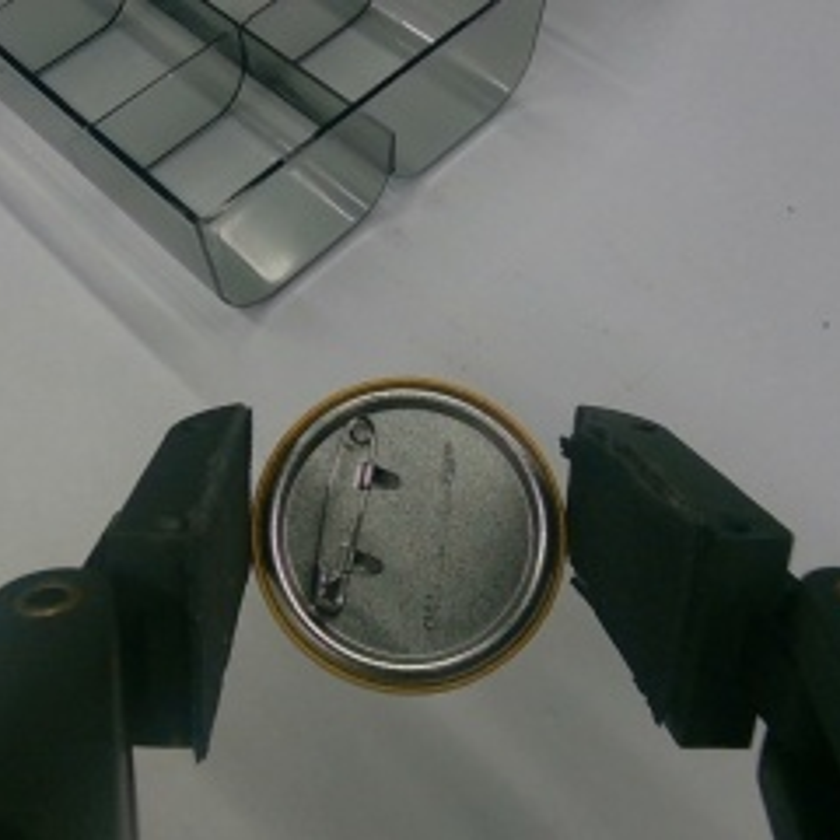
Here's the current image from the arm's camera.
**Question:** width of the round metal disc (centimetres)?
**Answer:** about 3.9 cm

**Question:** Give me the range from the camera to the round metal disc. Report lengths in centimetres.
**Answer:** about 9.8 cm

